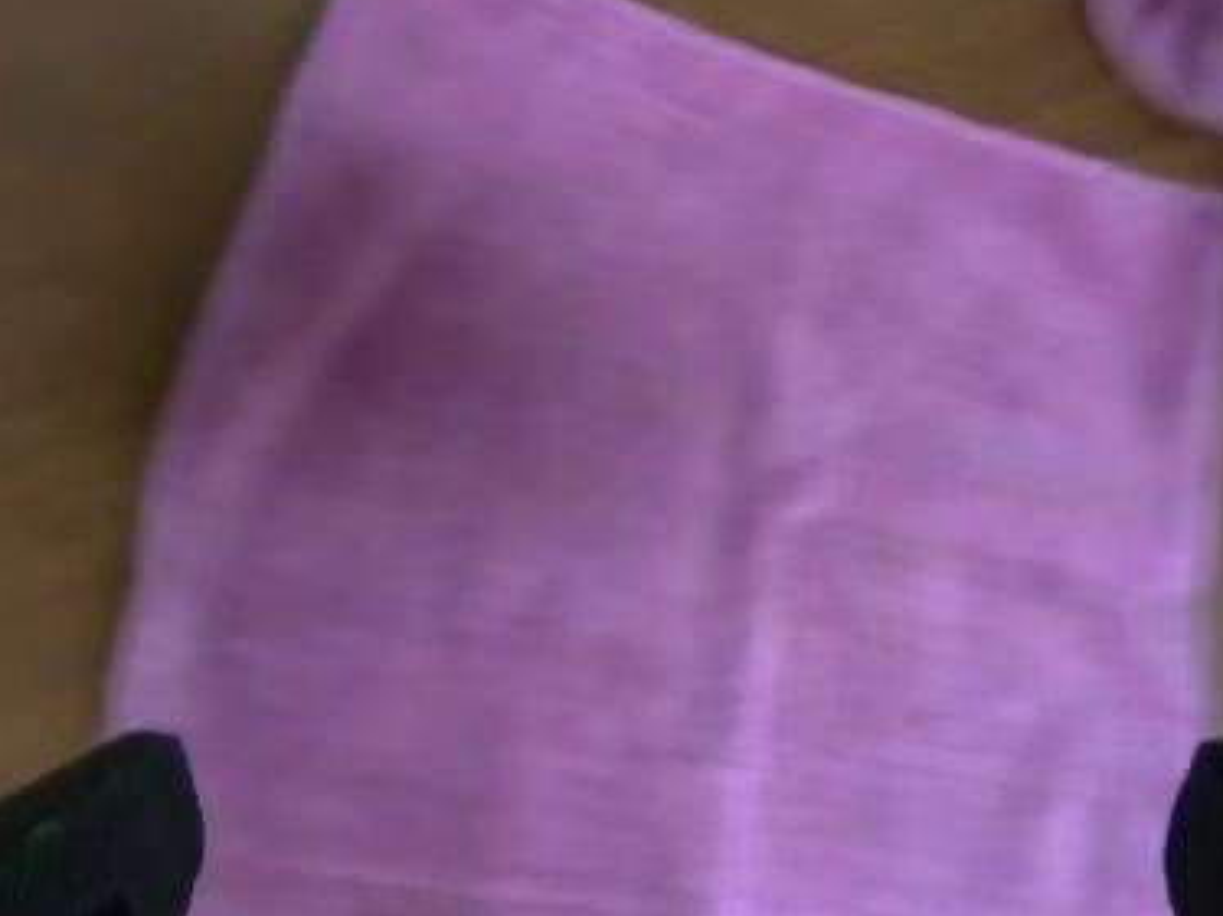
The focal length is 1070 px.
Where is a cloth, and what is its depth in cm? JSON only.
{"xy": [662, 649], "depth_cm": 27.5}
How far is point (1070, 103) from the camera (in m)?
0.376
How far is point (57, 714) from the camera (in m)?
0.231
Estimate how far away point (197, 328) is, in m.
0.265
